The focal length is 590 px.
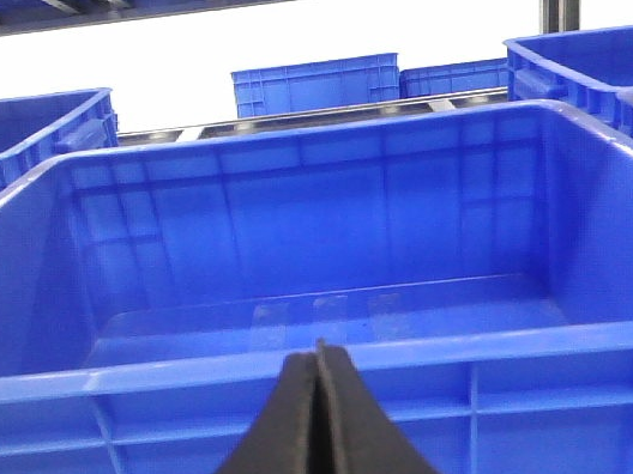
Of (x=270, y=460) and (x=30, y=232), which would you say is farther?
(x=30, y=232)

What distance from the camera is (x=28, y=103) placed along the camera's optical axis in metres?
0.817

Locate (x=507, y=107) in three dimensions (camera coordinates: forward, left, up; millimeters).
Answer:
(488, -156, 107)

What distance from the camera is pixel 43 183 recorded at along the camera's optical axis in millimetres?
471

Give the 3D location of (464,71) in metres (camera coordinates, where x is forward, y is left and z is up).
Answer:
(1.896, -0.471, 0.529)

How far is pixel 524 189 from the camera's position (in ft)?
1.685

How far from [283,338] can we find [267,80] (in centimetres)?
116.8

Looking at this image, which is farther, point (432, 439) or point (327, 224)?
point (327, 224)

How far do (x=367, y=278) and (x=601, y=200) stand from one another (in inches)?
8.45

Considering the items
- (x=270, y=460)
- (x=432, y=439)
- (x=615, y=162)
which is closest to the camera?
(x=270, y=460)

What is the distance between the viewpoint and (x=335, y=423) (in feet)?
0.281

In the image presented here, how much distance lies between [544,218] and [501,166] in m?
0.057

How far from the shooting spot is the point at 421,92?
6.263 feet

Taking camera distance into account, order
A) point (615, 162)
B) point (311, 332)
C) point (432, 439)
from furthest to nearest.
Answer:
1. point (311, 332)
2. point (615, 162)
3. point (432, 439)

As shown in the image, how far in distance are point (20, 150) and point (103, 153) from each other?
0.110 metres

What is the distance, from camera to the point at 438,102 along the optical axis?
3.869ft

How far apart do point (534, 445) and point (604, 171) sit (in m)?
0.228

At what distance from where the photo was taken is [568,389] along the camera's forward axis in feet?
0.719

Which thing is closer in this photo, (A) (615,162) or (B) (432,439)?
(B) (432,439)

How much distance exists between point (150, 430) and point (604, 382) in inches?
6.67

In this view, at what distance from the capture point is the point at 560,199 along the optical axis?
47.1 cm

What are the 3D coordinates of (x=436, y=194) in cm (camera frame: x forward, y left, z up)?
(51.4, -10.4, 3.7)

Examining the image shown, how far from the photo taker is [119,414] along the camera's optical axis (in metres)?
0.224
